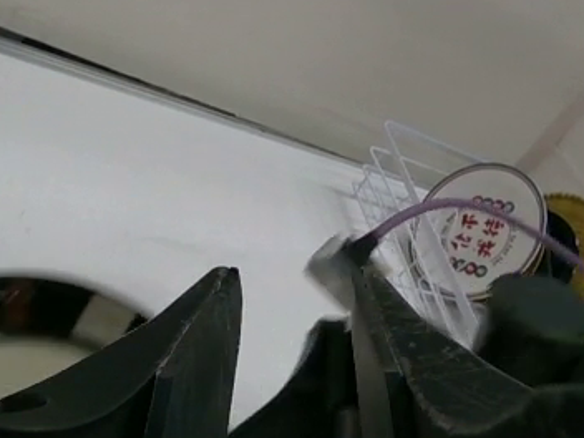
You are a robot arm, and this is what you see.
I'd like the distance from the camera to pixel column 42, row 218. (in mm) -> 547mm
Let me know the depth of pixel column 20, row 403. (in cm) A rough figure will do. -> 7cm
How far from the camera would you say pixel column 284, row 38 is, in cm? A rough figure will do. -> 79cm
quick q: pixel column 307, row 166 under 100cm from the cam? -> Yes
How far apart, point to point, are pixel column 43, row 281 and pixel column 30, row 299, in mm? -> 11mm
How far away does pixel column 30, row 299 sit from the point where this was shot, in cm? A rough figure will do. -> 34cm
